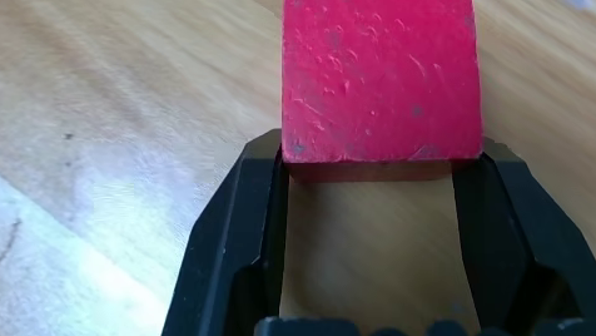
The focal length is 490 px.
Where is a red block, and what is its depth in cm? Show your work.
Pixel: (382, 100)
Edges: (284, 78), (479, 76)
Span in pixels = √((479 − 284)² + (78 − 76)²) = 195 px
Real span ≈ 3.9 cm
Distance from the camera = focal length × real span / span in pixels = 490 × 3.9 / 195 = 9.8 cm
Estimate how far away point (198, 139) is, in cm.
13.2
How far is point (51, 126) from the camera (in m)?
0.131
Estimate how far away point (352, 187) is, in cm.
12.9
